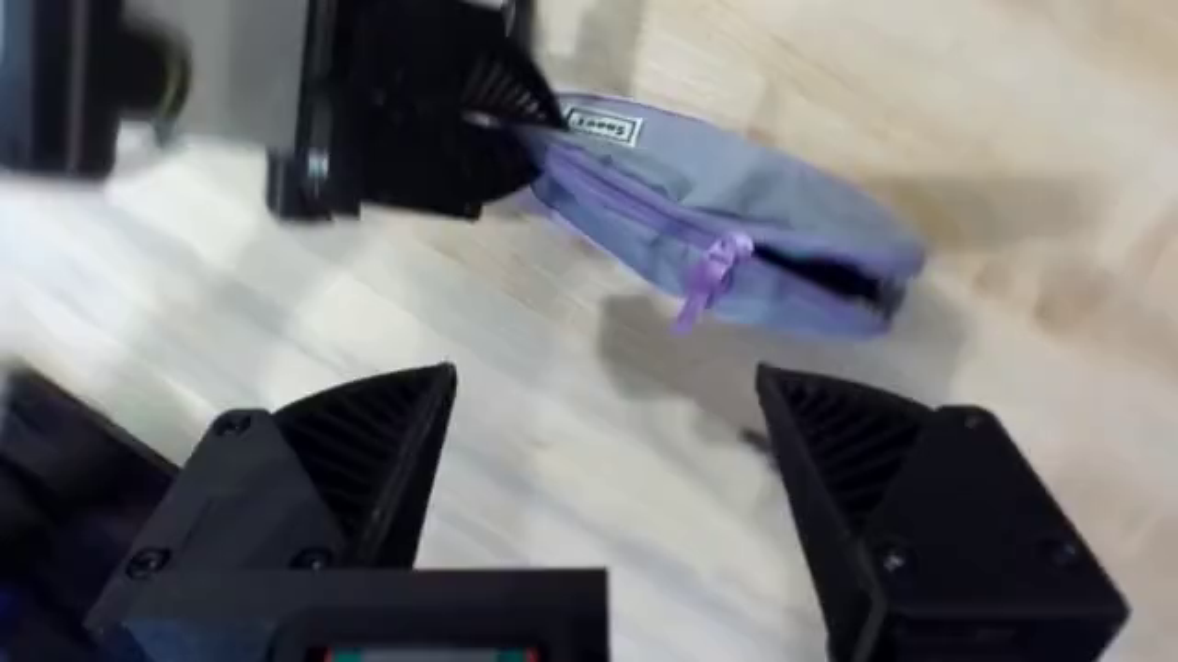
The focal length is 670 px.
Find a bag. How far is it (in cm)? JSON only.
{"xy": [746, 230], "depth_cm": 28.0}
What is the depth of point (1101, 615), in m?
0.098
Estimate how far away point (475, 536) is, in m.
0.450
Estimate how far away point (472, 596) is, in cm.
9.6
